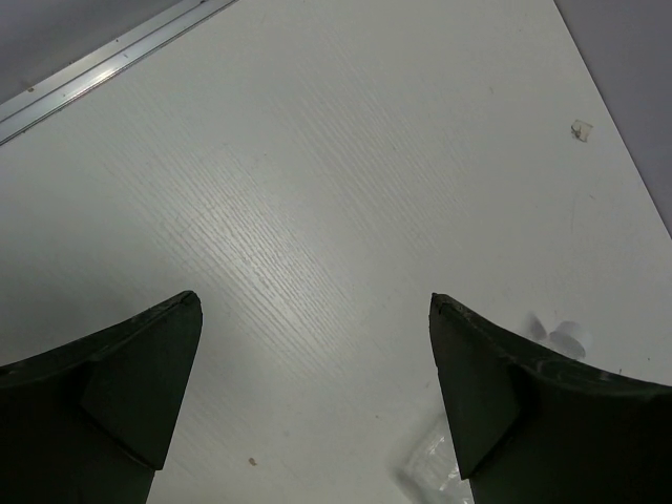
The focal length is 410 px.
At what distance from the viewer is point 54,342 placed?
0.24m

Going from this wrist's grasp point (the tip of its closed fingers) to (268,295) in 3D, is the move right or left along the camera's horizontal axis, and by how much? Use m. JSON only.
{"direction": "left", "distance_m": 0.037}

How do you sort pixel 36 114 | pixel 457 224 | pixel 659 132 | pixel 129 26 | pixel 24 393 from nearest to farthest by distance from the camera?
pixel 24 393 → pixel 36 114 → pixel 129 26 → pixel 457 224 → pixel 659 132

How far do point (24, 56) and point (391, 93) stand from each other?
249mm

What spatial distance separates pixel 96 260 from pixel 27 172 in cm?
6.2

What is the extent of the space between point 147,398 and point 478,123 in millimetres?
354

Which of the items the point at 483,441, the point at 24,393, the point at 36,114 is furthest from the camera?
the point at 36,114

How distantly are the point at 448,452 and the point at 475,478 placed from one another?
0.933 feet

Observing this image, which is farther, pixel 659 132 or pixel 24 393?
pixel 659 132

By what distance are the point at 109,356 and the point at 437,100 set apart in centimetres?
33.5

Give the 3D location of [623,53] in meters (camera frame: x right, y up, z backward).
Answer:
(0.286, 0.197, -0.395)

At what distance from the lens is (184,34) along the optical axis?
271 millimetres

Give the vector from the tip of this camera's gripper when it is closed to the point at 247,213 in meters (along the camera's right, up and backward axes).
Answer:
(-0.051, 0.046, -0.137)

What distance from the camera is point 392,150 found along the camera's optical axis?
0.33 metres

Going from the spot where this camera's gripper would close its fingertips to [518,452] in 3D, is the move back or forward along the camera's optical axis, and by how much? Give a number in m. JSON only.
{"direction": "back", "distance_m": 0.069}

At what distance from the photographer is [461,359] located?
0.11 meters

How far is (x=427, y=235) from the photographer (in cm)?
34.6

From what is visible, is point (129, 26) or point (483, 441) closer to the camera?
point (483, 441)

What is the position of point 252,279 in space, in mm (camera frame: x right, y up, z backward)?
(-53, -17, -288)

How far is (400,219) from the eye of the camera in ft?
1.10

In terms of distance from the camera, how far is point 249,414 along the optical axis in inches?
11.29

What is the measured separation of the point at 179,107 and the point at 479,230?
26.4 centimetres

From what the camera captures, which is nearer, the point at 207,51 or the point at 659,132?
the point at 207,51

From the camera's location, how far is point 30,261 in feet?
0.78

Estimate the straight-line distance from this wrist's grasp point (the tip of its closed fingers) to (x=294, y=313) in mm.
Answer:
154

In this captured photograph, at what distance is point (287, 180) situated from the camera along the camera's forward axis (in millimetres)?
298

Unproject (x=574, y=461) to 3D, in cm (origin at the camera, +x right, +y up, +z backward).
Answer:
(3.8, -3.2, -6.3)
